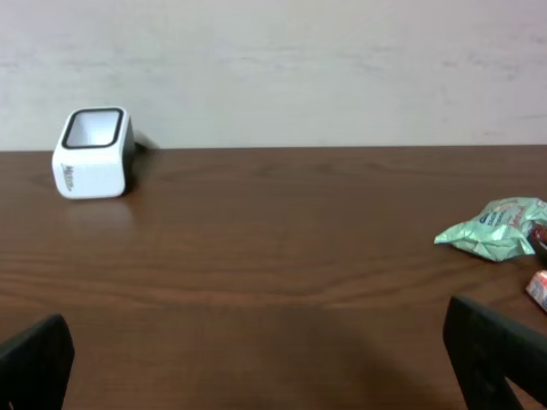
distance from camera to the spot at (525, 38)? A rough figure will do.
The camera is separated from the spot at (525, 38) by 53 cm.

Need to know how much deeper the spot at (138, 32) is than the spot at (194, 386). A rough figure will do.
How much farther the spot at (138, 32) is than the spot at (194, 386) from the camera: 23 cm.

I need to know which is nearer the camera, the spot at (181, 357) or the spot at (182, 193).
In this photo, of the spot at (181, 357) and the spot at (182, 193), the one closer to the camera is the spot at (181, 357).

Is it the spot at (287, 336) or the spot at (261, 25) that's closer to the camera?
Between the spot at (287, 336) and the spot at (261, 25), the one more in the foreground is the spot at (287, 336).

